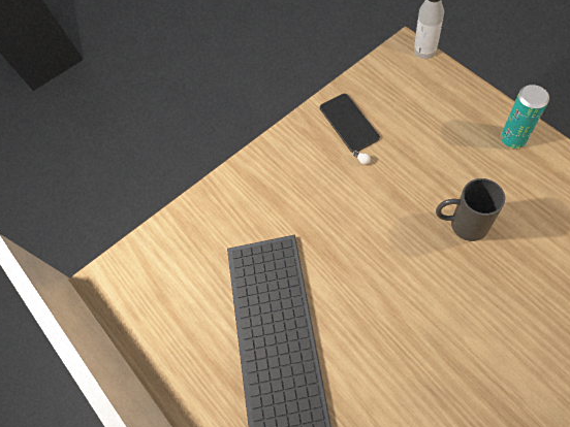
Please determine how far apart point (513, 229) and point (270, 271) are. Give it in centimetres. -> 45.9cm
How far would I have to move to get from the mug at (479, 201) to the phone at (349, 123) in a straight line? Give it in centimetres. -> 31.6cm
How far off is the keyboard at (277, 347) from the can at (525, 116)? Give it in centimetres. -> 60.8cm
Estimate depth: the can at (525, 116). Give it in centimetres. -> 86.7cm
I'm trying to tell which is farther from the camera, the keyboard at (277, 347) or point (93, 63). -> point (93, 63)
What distance separates the mug at (479, 201) from the camera? Give it in centimetres. -> 88.0cm
